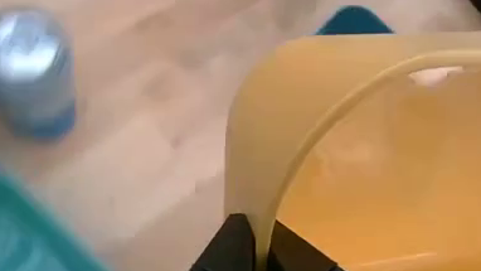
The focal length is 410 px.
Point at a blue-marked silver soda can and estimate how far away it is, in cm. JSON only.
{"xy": [23, 54], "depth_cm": 27.8}
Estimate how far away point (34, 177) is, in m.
0.375
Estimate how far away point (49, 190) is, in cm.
37.5
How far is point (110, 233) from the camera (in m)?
0.379
